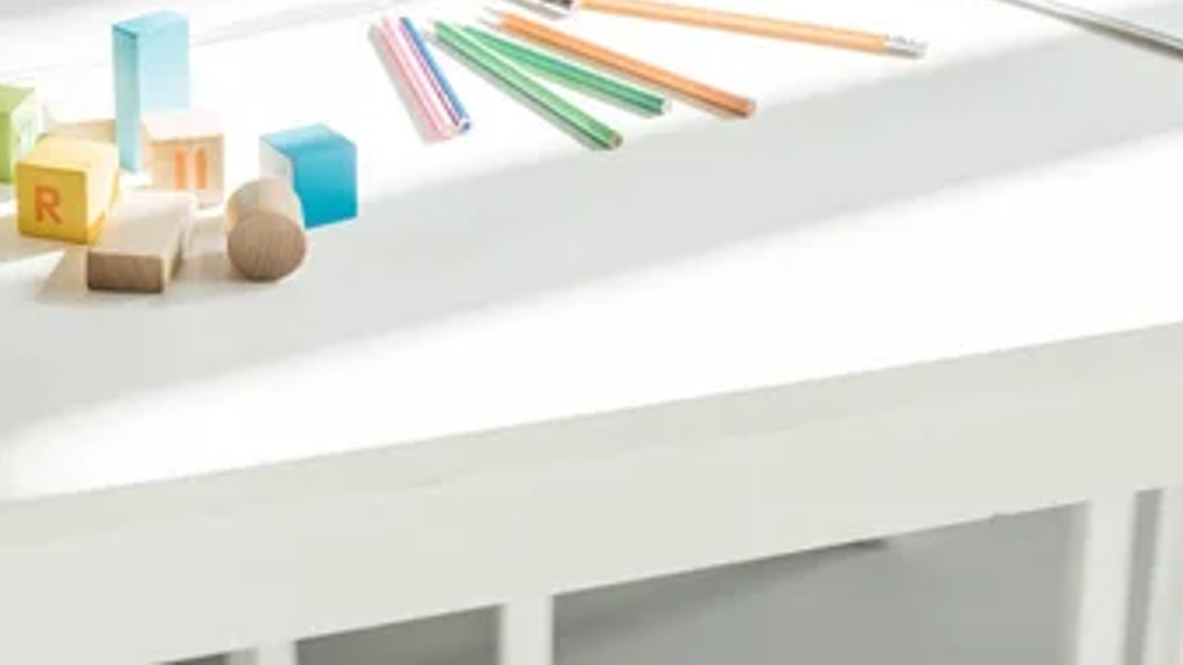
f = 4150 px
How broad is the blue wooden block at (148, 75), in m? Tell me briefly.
The blue wooden block at (148, 75) is approximately 0.03 meters in width.
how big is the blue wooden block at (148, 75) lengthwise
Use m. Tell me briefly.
Tip to tip, the blue wooden block at (148, 75) measures about 0.07 meters.
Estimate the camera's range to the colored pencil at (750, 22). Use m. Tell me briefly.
The colored pencil at (750, 22) lies at roughly 1.96 meters from the camera.
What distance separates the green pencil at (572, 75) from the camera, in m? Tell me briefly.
Looking through the camera, the green pencil at (572, 75) is about 1.89 meters away.
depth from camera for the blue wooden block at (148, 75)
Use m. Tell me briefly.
The distance between the lens and the blue wooden block at (148, 75) is 1.80 meters.
